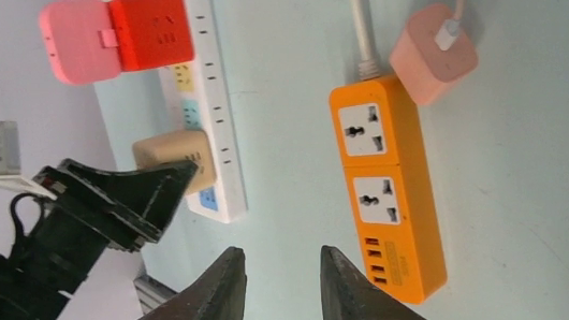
Q1. Estimate the distance that separates the pink charger block at (76, 23) and the orange power strip at (373, 107). [meters]
A1. 0.249 meters

Q2. Need to know how long the orange power strip is before moving on. [meters]
A2. 0.156 meters

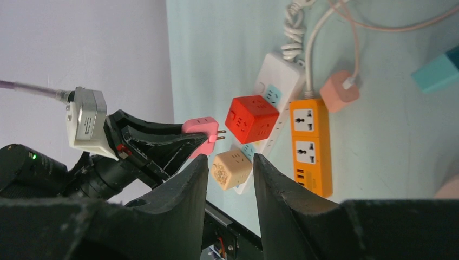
Q3. Estimate the distance that separates the red cube socket at (252, 116) and the white power strip at (279, 84). [meters]
A3. 0.076 meters

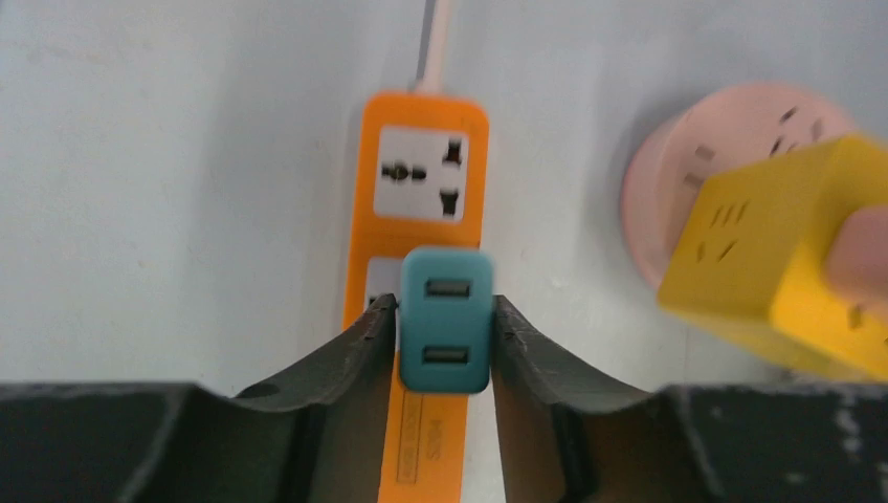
Q4. Estimate the distance that separates the round pink socket at (759, 119) and the teal charger at (445, 308). [meters]
A4. 0.157 meters

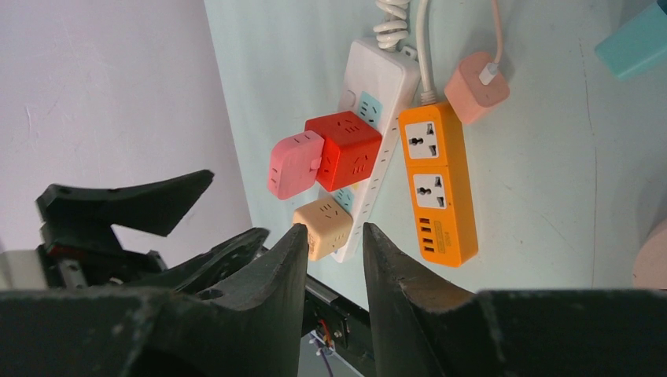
Q5. Estimate the distance that separates the orange power strip at (432, 127) and the red cube at (353, 139). [meters]
A5. 0.077 meters

